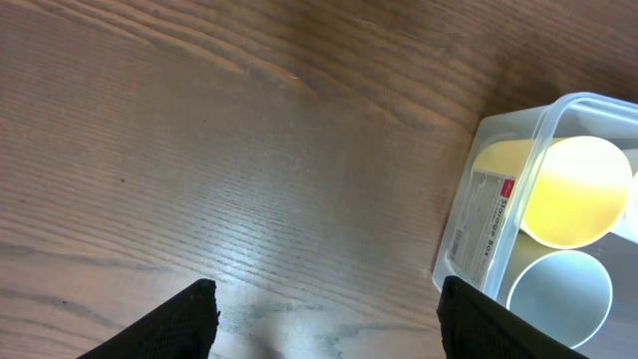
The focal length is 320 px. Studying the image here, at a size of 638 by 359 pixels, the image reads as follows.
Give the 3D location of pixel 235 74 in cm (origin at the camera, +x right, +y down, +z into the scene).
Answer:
(-7.1, -8.7, 26.5)

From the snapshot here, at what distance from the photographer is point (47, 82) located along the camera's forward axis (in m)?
0.254

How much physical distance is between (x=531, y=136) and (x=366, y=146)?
123mm

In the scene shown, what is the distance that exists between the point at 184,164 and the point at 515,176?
0.833 feet

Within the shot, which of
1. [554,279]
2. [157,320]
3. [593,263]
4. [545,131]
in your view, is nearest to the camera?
[157,320]

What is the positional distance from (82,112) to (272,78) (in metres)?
0.156

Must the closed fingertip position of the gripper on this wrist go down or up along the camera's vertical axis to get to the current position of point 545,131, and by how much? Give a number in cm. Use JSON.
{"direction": "up", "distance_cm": 6.5}

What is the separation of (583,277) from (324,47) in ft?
0.906

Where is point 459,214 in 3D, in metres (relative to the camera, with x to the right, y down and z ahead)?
(0.127, 0.032, 0.299)

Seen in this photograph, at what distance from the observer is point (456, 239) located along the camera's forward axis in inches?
11.65

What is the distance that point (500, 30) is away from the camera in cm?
27.8

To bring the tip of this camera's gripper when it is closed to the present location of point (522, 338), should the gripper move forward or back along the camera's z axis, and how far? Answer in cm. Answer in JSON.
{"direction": "back", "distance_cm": 3.6}

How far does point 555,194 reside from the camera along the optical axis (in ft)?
0.741

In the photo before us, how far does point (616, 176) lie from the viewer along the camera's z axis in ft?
0.711

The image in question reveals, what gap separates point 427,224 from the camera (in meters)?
0.300

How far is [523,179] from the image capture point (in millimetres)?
207

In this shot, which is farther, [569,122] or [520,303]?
[520,303]

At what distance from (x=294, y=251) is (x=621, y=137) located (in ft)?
0.853

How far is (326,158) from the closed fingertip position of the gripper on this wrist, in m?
0.195

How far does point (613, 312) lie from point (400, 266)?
236mm

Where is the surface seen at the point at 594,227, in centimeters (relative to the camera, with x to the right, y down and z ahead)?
(18.9, 3.3, 22.2)

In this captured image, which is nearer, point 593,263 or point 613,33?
point 593,263

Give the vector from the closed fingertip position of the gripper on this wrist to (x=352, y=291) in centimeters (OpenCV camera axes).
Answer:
(3.0, 7.1, 20.9)

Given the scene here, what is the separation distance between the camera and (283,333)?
305mm

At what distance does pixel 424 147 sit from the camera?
0.946 ft

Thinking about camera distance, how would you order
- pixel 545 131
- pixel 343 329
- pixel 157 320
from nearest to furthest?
pixel 157 320
pixel 545 131
pixel 343 329

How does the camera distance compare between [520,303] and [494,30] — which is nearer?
[520,303]
